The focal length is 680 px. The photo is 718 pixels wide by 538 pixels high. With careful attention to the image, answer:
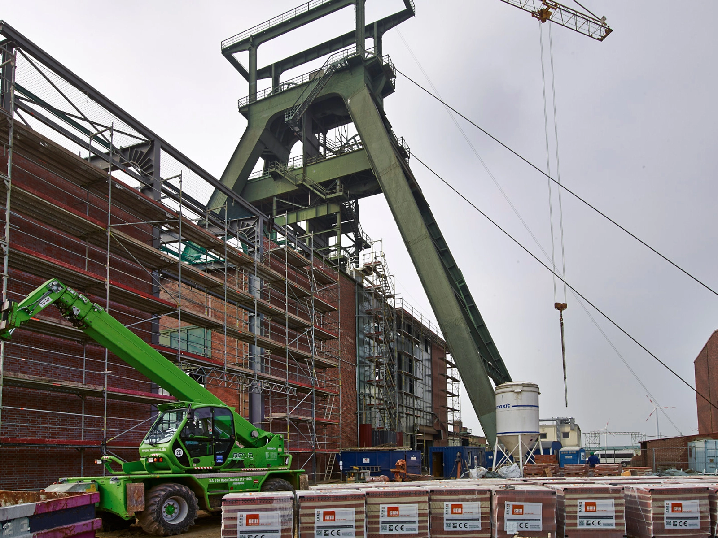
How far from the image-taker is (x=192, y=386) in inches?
612

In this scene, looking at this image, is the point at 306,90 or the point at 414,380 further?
the point at 414,380

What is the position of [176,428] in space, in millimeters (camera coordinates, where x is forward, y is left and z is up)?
(13975, 3720, -3264)

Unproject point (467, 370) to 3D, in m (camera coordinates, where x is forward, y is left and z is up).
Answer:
(27.25, -4.37, -4.08)

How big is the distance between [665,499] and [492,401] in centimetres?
1740

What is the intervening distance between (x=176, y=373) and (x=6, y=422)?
3.67 metres

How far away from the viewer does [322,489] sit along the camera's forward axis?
10.5 meters

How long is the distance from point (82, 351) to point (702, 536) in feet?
45.5

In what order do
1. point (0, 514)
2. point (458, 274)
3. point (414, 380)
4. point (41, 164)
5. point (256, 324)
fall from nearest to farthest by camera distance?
point (0, 514) → point (41, 164) → point (256, 324) → point (458, 274) → point (414, 380)

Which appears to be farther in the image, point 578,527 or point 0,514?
point 578,527

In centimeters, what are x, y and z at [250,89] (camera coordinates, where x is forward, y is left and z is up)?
(3366, 536, 883)

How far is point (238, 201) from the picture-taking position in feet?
80.4

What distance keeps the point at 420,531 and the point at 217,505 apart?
6287mm

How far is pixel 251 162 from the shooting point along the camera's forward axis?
107ft

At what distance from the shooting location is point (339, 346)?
1204 inches

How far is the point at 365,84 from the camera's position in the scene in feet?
100

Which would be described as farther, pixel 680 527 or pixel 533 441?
pixel 533 441

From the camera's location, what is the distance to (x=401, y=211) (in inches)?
1145

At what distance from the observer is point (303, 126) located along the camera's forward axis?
32597 millimetres

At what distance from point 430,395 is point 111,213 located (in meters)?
28.3

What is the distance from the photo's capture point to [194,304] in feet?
70.4

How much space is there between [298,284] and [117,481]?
56.3 ft

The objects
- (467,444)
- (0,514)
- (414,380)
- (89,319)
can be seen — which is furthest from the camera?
(467,444)
